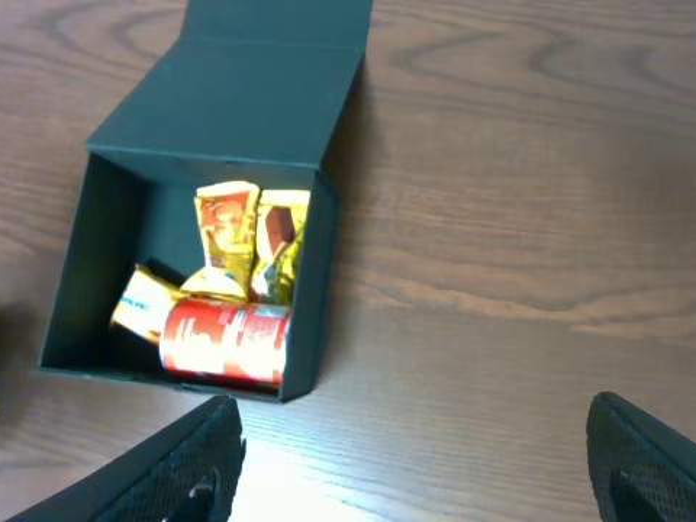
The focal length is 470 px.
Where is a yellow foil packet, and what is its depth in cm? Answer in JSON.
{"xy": [152, 296], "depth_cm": 41.7}
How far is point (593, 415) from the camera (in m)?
0.093
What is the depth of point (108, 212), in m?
0.408
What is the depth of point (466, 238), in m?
0.434
